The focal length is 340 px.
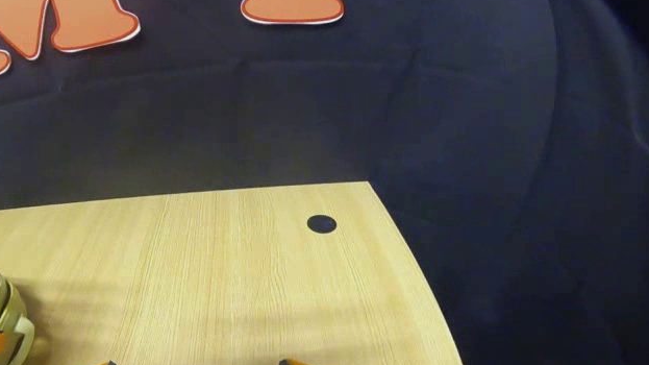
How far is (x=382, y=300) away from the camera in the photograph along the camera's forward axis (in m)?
0.472

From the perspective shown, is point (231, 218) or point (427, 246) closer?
point (231, 218)

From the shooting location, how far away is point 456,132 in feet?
2.191

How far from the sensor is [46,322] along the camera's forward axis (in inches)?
12.91

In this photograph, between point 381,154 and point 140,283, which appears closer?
point 140,283

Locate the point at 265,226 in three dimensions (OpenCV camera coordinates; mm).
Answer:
(-107, 91, 595)

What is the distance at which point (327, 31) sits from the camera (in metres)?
0.517

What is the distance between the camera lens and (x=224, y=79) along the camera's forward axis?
1.737ft

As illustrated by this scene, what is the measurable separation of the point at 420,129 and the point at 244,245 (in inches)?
17.70

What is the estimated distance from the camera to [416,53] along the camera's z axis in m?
0.580

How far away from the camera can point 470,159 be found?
670 millimetres

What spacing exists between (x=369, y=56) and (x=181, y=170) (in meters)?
0.446

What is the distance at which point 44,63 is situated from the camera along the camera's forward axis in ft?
1.277

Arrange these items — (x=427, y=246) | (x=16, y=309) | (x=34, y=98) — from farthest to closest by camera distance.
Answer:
(x=427, y=246), (x=34, y=98), (x=16, y=309)

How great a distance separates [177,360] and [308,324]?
7.17 inches

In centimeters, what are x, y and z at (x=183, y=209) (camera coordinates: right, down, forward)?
(-27.8, 5.8, 62.3)

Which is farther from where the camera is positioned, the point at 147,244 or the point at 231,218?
the point at 231,218

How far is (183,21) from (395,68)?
0.374m

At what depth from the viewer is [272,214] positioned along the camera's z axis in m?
0.631

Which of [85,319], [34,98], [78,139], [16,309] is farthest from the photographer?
[78,139]

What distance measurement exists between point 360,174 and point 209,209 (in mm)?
340

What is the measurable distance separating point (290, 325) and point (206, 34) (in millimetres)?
504

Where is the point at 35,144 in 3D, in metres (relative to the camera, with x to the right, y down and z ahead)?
(-0.550, -0.112, 0.480)
